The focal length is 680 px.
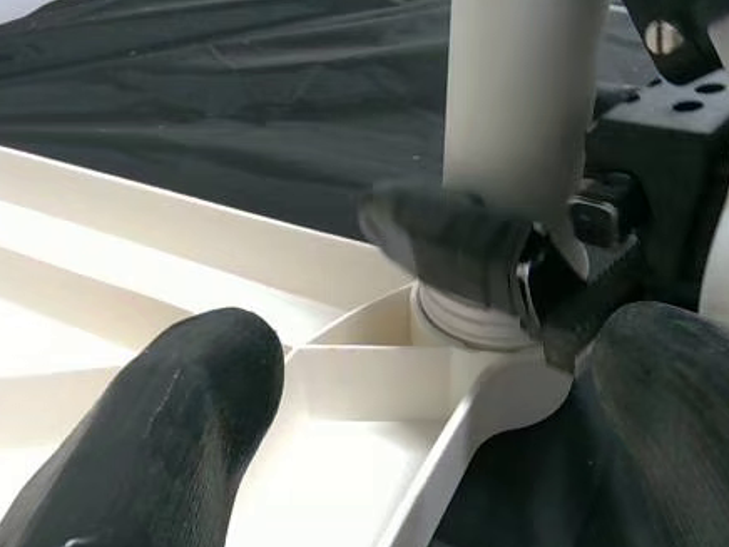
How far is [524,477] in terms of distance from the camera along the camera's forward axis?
0.179 m

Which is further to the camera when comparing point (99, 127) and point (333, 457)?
point (99, 127)

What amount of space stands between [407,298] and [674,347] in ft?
0.385

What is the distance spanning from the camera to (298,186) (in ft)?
0.974

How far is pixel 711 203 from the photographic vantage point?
0.116m

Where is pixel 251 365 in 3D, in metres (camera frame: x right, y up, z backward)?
(-0.015, -0.012, -0.090)

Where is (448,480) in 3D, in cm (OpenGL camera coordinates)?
(2.1, -5.1, -16.7)

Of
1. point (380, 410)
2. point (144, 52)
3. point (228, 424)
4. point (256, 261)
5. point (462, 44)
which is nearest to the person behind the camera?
point (228, 424)

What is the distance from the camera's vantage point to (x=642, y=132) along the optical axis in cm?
11.8

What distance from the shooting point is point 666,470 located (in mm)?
77

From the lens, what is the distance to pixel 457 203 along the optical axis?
6.07 inches

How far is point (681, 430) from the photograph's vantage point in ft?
0.242

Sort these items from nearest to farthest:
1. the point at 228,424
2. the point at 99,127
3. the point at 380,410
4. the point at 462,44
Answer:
the point at 228,424 < the point at 462,44 < the point at 380,410 < the point at 99,127

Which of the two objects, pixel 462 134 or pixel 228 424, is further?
pixel 462 134

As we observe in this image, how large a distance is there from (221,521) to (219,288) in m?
0.162

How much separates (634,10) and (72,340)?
197 mm

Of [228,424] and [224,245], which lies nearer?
[228,424]

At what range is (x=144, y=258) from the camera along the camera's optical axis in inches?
9.80

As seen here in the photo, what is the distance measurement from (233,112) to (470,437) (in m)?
0.246

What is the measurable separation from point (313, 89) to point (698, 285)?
11.98 inches

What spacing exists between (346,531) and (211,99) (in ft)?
0.915

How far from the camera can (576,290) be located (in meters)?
0.144

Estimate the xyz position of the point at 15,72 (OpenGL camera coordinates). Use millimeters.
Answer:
(-214, 123, -426)
